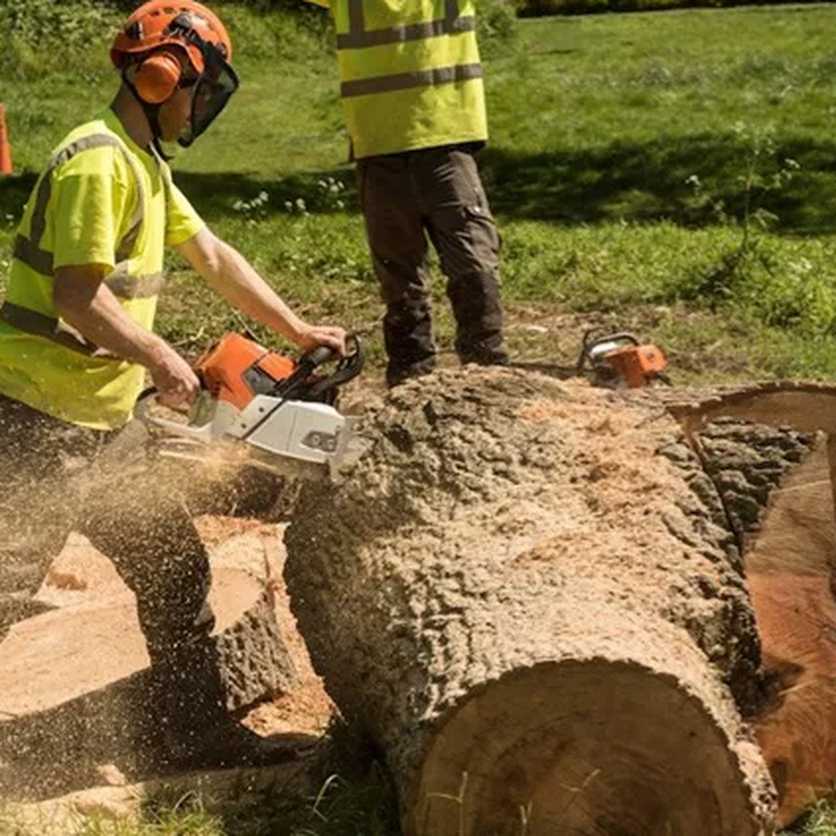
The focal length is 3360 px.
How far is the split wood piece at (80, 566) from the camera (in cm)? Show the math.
Edge pixels: (91, 543), (47, 609)
Actual size ≈ 26.9 cm
Size in pixels = √((91 − 47)² + (609 − 543)²) = 79 px
Depth = focal length × actual size / size in pixels = 3360 × 26.9 / 79 = 1144.1 cm
